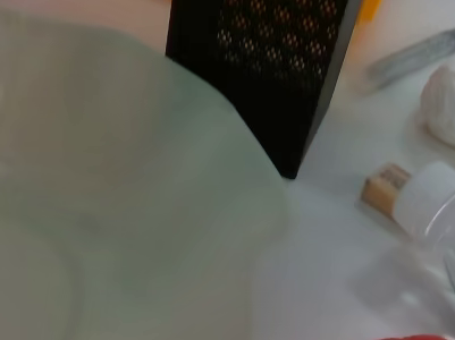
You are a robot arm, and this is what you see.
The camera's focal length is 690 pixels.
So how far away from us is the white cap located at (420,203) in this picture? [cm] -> 27.1
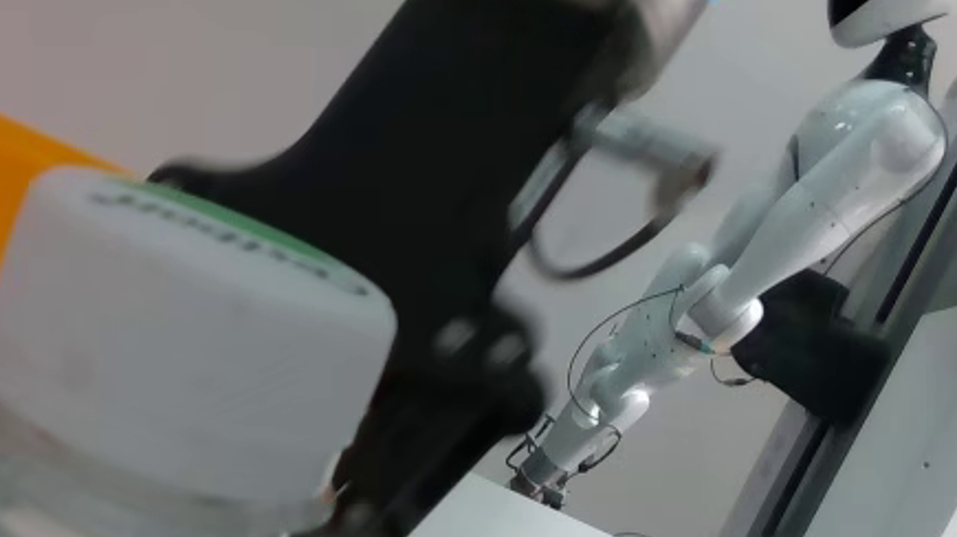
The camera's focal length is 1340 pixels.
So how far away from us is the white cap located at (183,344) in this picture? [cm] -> 9.8
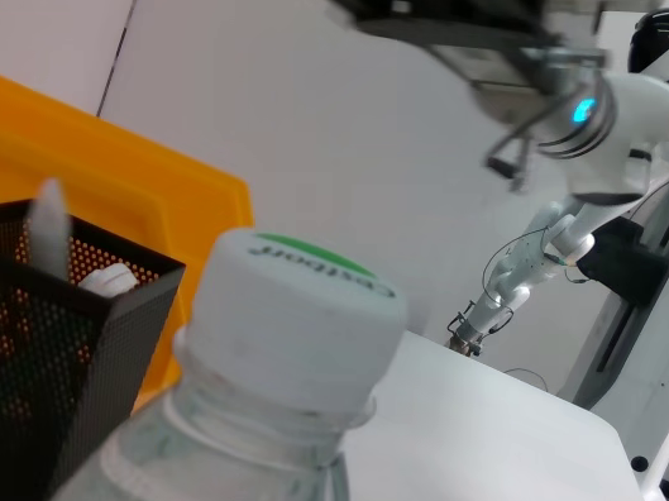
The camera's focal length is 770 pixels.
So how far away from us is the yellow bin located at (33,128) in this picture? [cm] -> 48.7
